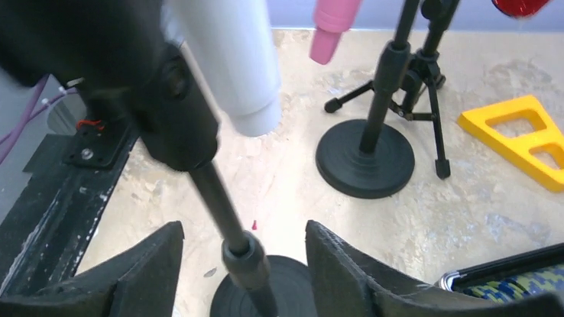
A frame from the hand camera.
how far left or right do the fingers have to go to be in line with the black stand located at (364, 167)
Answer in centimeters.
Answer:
13.3 to the right
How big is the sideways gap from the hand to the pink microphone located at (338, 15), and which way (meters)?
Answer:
0.070 to the right
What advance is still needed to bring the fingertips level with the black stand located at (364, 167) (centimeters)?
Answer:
18.3
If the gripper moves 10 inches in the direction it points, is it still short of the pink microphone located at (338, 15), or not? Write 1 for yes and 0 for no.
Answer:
0
